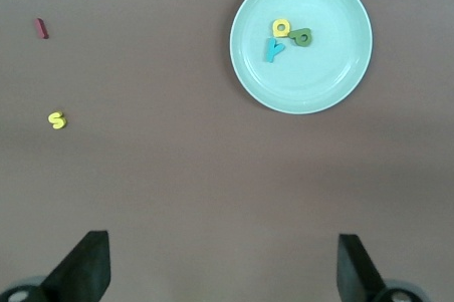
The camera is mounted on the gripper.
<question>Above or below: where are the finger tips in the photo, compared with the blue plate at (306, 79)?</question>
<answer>below</answer>
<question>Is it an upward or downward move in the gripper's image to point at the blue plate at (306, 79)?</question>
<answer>up</answer>
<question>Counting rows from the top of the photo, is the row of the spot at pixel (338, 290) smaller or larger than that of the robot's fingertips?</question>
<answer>larger</answer>
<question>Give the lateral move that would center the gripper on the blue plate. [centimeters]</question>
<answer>right: 9.5 centimetres</answer>
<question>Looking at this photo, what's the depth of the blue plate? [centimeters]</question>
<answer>57.4 centimetres</answer>
